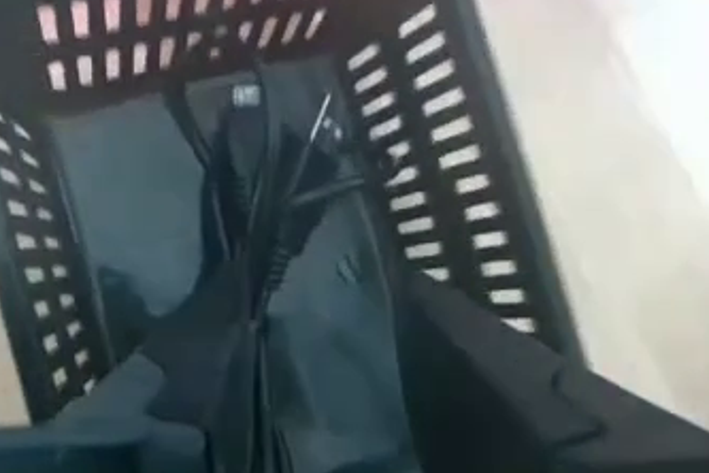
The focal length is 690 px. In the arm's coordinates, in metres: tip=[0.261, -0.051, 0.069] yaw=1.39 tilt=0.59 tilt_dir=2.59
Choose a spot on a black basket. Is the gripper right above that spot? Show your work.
Black basket: pixel (243, 222)
Where the gripper would land: (230, 321)
Gap right in the image: about 0.001 m
Gap up in the image: about 0.026 m
Image right, in the arm's axes = (cos(yaw), sin(yaw)) = (cos(1.39), sin(1.39)) = (0.180, 0.984)
Image up, in the arm's axes = (-sin(yaw), cos(yaw)) = (-0.984, 0.180)
Move = gap right * image right + gap up * image up = 0.001 * (0.180, 0.984) + 0.026 * (-0.984, 0.180) = (-0.025, 0.006) m
Goal = tip + move = (0.261, -0.051) + (-0.025, 0.006) = (0.236, -0.045) m
Distance to move = sqrt((-0.025)^2 + 0.006^2) = 0.026 m
Lined up (within 0.02 m)? 0.026 >= 0.02, so no
